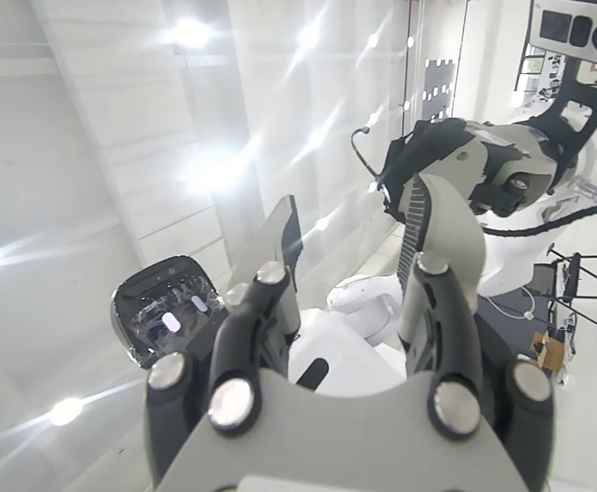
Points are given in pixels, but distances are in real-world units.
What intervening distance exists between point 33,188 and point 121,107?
1.344 metres

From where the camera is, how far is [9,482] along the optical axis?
4829 mm

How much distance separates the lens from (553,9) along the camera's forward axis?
118 mm

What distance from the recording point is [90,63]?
367.3 centimetres

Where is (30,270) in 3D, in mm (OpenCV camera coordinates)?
(-3100, 200, 4195)

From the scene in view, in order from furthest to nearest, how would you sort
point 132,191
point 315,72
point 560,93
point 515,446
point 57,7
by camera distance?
point 315,72 > point 132,191 > point 57,7 > point 560,93 > point 515,446

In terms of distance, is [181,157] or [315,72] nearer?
[181,157]

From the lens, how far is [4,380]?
445.7cm

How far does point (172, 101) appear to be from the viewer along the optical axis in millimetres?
4286

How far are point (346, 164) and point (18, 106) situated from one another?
5183 millimetres

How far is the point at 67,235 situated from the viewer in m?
4.269

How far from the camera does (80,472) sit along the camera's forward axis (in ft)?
17.522

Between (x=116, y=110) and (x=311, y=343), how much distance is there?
465.2cm

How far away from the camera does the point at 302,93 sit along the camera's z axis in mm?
5358

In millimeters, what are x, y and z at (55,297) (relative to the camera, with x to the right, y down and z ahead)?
(-2973, 552, 4448)

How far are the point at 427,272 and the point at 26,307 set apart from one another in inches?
210.53

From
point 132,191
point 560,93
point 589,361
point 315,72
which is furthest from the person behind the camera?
point 315,72

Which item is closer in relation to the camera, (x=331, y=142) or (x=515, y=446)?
(x=515, y=446)

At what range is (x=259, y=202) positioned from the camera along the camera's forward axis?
554.9 cm

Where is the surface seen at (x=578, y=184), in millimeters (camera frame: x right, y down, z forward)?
(213, -45, 187)

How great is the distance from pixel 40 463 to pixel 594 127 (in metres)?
6.555

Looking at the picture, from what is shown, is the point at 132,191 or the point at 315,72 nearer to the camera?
the point at 132,191

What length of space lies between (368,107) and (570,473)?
264.39 inches
